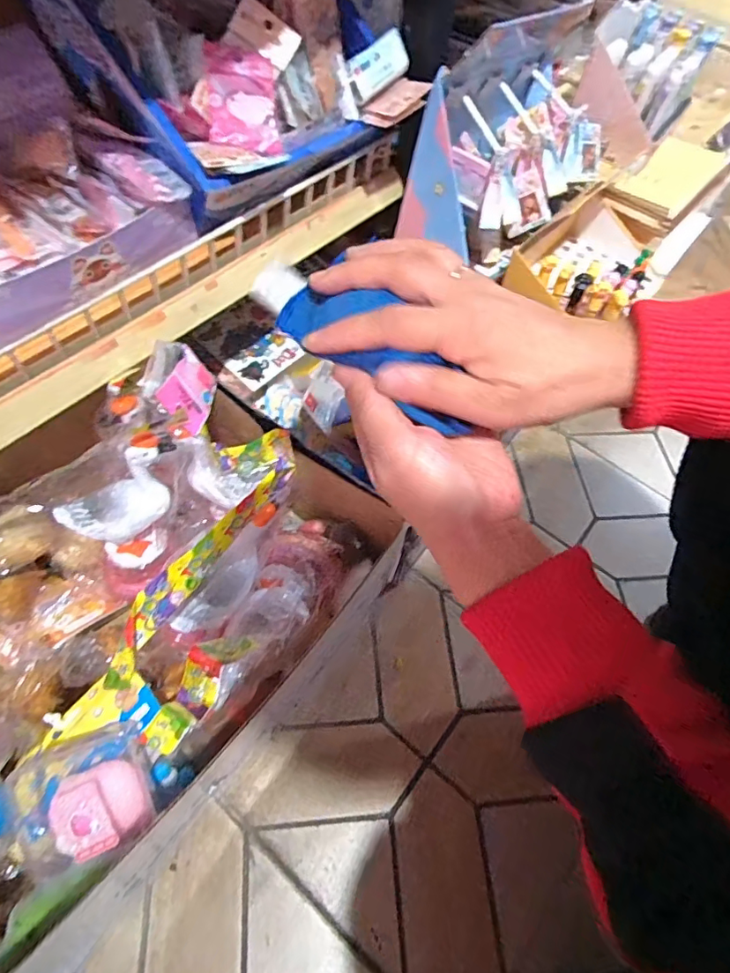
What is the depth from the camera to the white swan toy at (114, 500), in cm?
45.4
